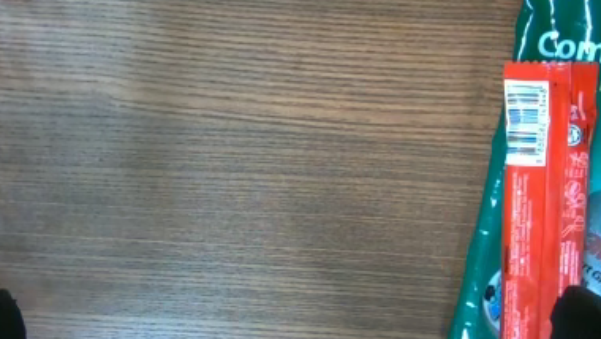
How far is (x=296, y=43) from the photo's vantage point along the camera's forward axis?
0.214 meters

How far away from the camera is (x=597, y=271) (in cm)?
19.9

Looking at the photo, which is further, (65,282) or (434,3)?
(65,282)

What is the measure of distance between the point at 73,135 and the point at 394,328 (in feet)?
0.539

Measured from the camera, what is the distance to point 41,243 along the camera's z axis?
0.234 metres

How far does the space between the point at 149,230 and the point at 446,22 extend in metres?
0.156

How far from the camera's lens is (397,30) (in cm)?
21.1

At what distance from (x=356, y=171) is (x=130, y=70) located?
10.7 cm

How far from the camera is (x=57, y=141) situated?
22.7cm

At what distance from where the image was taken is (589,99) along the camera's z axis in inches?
7.48

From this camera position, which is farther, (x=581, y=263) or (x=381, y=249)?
(x=381, y=249)

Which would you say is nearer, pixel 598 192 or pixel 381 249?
pixel 598 192

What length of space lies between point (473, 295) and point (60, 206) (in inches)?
7.19

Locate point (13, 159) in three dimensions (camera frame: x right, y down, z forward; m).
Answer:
(-0.130, -0.005, 0.230)

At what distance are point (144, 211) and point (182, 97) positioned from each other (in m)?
0.053

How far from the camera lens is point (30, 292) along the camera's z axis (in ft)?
0.777

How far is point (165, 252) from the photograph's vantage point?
0.230 m

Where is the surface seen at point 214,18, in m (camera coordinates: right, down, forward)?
(-0.037, -0.065, 0.215)

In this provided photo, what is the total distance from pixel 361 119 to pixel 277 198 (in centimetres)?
4.9

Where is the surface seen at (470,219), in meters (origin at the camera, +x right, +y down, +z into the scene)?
(0.071, 0.021, 0.218)

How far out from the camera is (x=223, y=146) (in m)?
0.222
